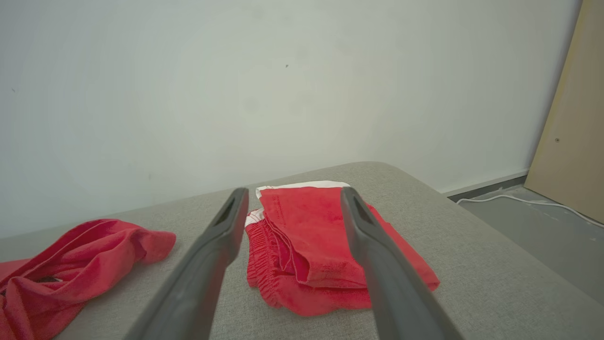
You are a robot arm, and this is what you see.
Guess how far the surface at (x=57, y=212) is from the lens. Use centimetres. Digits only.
53.0
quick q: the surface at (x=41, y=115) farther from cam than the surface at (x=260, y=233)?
Yes.
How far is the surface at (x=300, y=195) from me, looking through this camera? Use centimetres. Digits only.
27.1
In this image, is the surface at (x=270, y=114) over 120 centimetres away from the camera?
No.
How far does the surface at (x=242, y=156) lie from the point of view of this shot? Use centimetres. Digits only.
58.1
